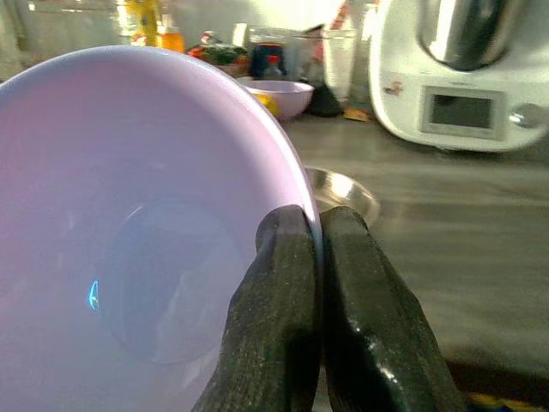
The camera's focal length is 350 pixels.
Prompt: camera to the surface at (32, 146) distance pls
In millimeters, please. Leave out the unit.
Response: 129

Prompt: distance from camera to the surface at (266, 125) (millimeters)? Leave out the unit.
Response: 92

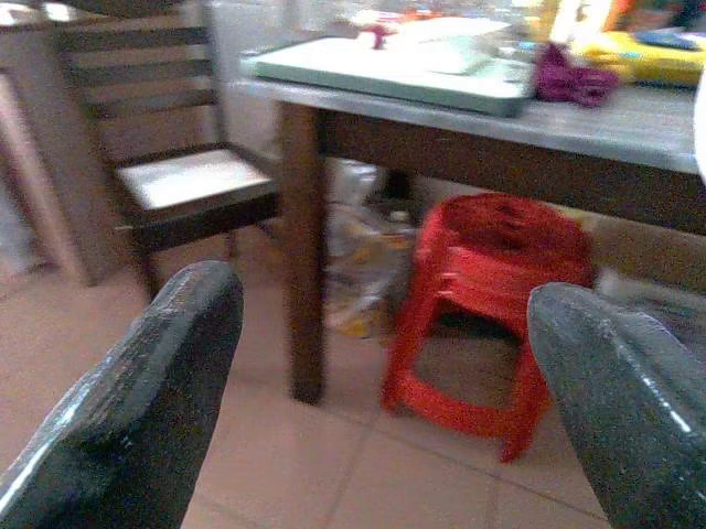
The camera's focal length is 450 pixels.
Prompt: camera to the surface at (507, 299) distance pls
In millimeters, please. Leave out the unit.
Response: 789

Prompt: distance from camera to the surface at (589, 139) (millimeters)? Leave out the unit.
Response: 483

